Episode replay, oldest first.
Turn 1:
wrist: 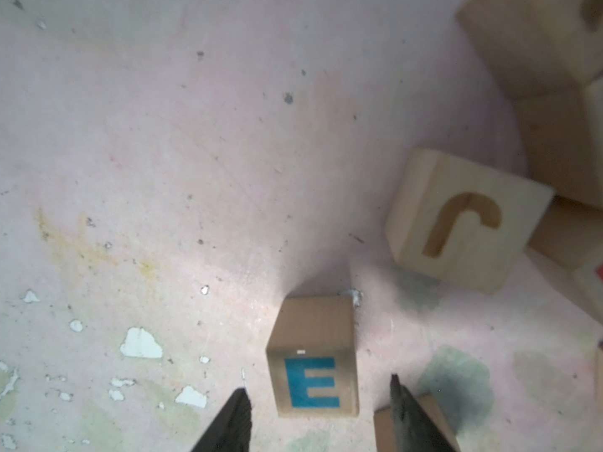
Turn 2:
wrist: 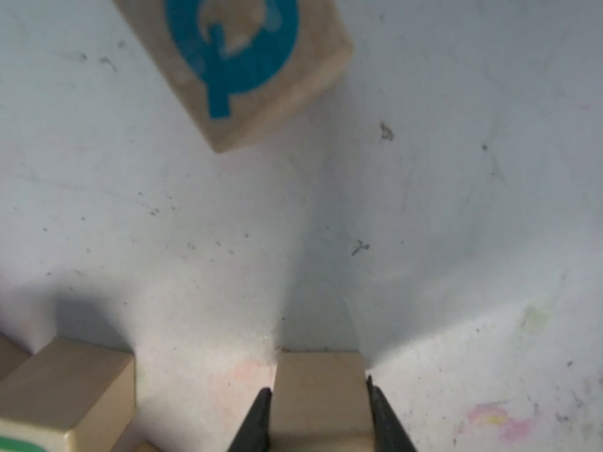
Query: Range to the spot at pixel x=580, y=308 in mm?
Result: The depth is 89 millimeters.
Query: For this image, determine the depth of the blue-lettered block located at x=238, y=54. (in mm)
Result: The depth is 49 millimeters.
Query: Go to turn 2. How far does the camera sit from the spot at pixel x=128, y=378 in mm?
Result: The spot at pixel x=128, y=378 sits about 103 millimeters away.
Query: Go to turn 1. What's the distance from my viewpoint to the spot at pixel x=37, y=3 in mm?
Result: Somewhere near 99 millimeters.
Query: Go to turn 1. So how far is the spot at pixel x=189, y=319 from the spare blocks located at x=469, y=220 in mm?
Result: It's about 117 millimeters.
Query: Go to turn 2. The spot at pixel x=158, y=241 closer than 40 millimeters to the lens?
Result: No
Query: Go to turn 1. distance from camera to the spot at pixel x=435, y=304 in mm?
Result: 110 millimeters, roughly.
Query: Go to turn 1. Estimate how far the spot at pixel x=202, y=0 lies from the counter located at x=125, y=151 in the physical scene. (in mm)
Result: They're about 56 millimeters apart.
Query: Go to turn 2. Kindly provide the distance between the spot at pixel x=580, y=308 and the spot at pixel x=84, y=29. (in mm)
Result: 166 millimeters
